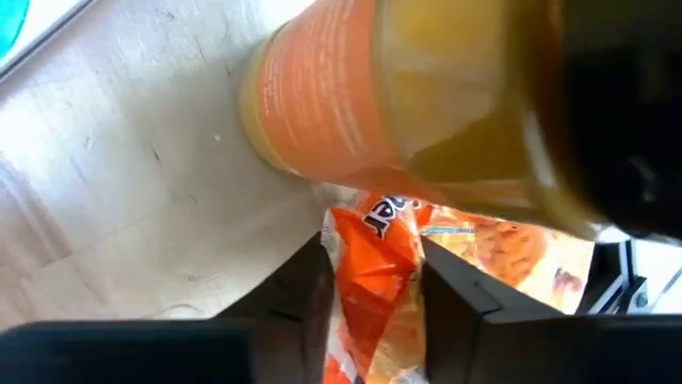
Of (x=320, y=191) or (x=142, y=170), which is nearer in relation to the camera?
(x=142, y=170)

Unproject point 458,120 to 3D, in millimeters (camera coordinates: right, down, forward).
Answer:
(16, -9, 46)

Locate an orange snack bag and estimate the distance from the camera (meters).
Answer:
[375,244], 0.086 meters

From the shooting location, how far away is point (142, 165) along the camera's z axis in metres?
0.092

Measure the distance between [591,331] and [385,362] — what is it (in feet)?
0.197

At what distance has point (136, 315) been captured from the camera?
0.097 metres

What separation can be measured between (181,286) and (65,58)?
66 mm

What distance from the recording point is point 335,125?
67 millimetres

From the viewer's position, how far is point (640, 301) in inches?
7.87

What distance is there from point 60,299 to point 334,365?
0.073 m

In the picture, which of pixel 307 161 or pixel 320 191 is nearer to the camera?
pixel 307 161

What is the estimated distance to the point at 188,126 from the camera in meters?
0.097

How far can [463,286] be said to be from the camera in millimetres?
69

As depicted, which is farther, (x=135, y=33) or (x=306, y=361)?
(x=135, y=33)

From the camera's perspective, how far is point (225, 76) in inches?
3.92

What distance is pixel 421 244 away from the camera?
9.0 centimetres

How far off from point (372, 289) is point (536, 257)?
72mm

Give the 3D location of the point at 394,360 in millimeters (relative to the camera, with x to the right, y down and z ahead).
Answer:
(14, 42, 86)

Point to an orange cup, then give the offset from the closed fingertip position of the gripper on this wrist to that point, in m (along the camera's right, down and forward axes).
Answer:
(352, 96), offset (-0.008, -0.035, -0.048)
